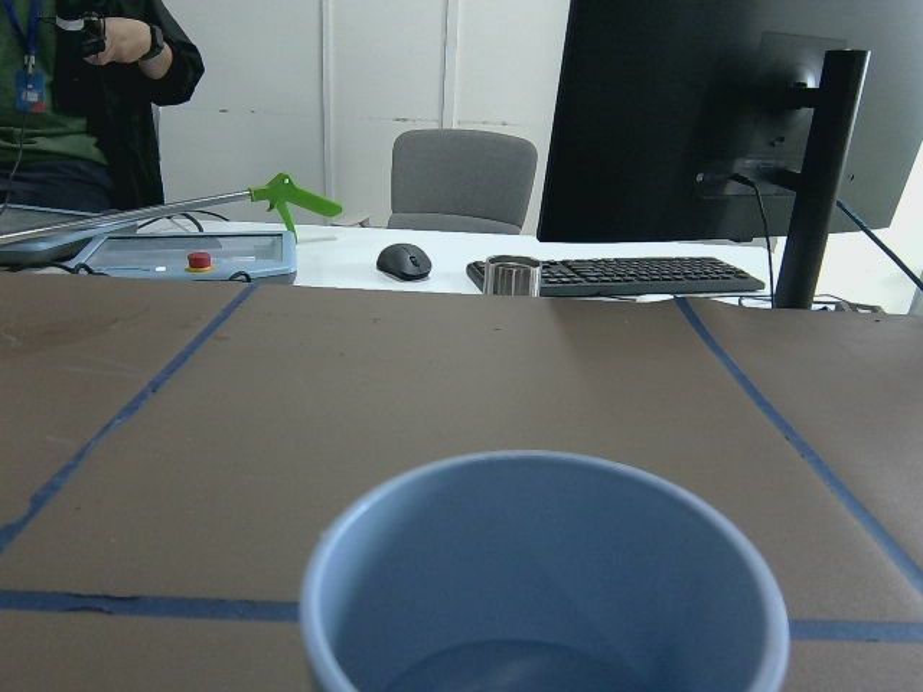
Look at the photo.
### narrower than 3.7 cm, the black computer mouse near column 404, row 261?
no

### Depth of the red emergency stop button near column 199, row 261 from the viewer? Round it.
around 88 cm

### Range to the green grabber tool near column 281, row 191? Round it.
around 112 cm

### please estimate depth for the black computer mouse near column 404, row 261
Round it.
around 101 cm

